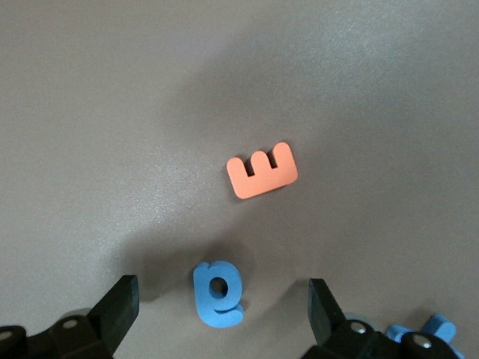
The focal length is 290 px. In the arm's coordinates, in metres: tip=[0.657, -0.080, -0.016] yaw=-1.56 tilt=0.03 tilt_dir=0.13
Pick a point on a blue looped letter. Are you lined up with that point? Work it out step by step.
Blue looped letter: at (220, 310)
Going straight down, the gripper lands at: (223, 292)
Gap right in the image: about 0.000 m
Gap up in the image: about -0.004 m
Image right, in the arm's axes = (cos(yaw), sin(yaw)) = (cos(-1.56), sin(-1.56)) = (0.011, -1.000)
Image up, in the arm's axes = (-sin(yaw), cos(yaw)) = (1.000, 0.011)
Move = gap right * image right + gap up * image up = 0.000 * (0.011, -1.000) + (-0.004) * (1.000, 0.011) = (-0.004, 0.000) m
Goal = tip + move = (0.657, -0.080) + (-0.004, 0.000) = (0.653, -0.080) m
Distance to move = sqrt((-0.004)^2 + 0.000^2) = 0.004 m
Lined up (within 0.02 m)? 0.004 < 0.02, so yes
